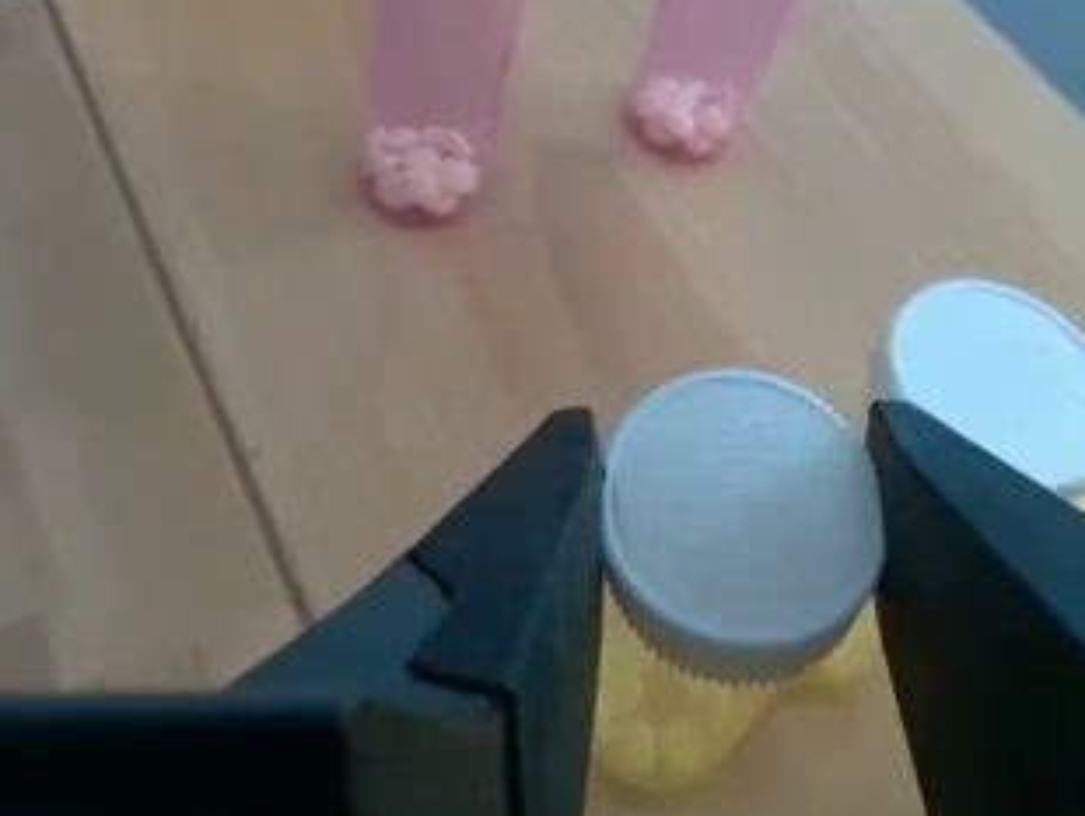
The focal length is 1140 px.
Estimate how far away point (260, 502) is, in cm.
15.8
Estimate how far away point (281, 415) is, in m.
0.166
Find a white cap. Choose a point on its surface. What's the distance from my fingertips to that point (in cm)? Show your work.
Where the fingertips would meet: pixel (743, 452), depth ≈ 10.9 cm
White cap: pixel (736, 492), depth ≈ 9.5 cm
Ahead = object depth - fingertip depth = 9.5 - 10.9 = -1.4 cm
Right of the fingertips ≈ -0.2 cm
Down from the fingertips ≈ 0.1 cm
Straight-line distance = √(ahead² + right² + down²) = √((-1.4)² + (-0.2)² + 0.1²) = 1.4 cm
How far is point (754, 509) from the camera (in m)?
0.094
